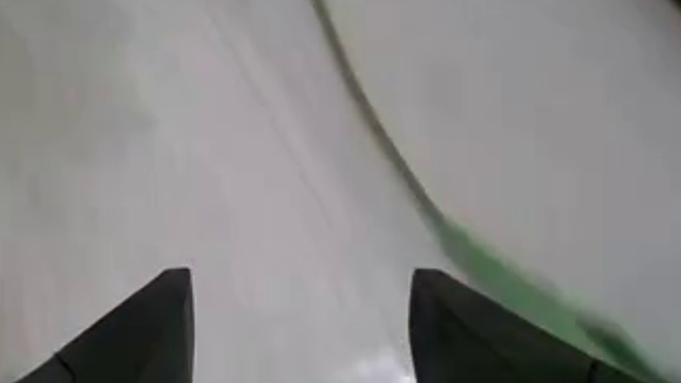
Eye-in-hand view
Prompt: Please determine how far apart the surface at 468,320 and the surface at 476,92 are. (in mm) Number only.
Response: 221

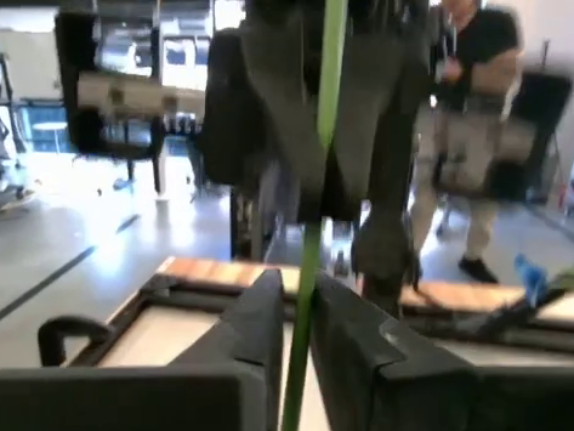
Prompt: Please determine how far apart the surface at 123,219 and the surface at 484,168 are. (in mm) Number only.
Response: 3276

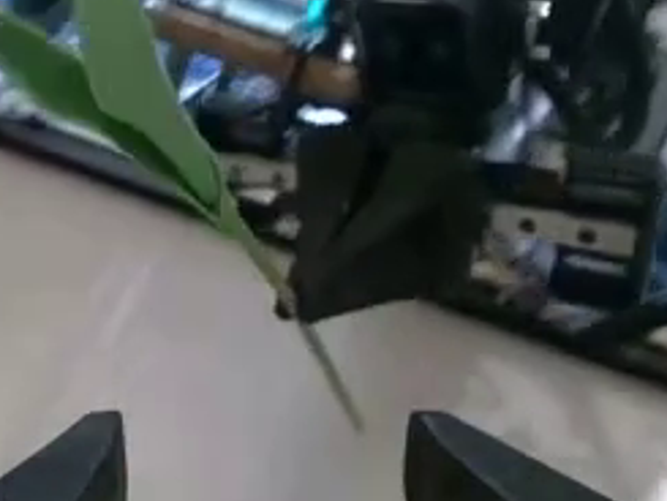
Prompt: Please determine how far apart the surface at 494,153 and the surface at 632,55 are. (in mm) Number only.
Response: 91

